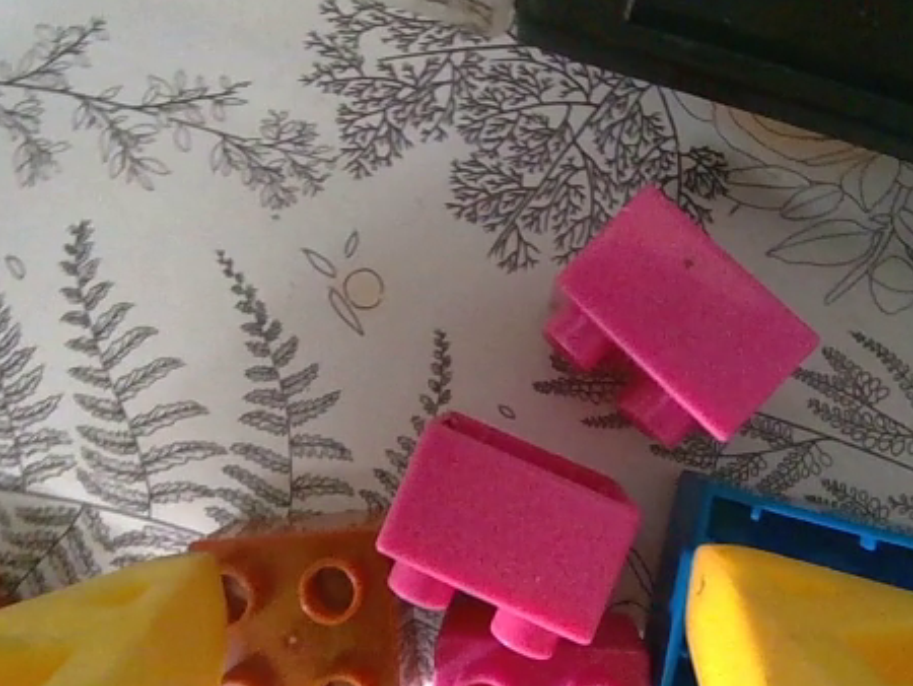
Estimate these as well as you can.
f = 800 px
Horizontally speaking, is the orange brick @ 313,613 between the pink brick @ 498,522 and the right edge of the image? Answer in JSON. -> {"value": "no"}
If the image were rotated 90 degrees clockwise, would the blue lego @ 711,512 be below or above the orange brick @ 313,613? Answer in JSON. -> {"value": "below"}
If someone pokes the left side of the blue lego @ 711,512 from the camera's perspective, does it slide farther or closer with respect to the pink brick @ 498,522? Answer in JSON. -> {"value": "farther"}
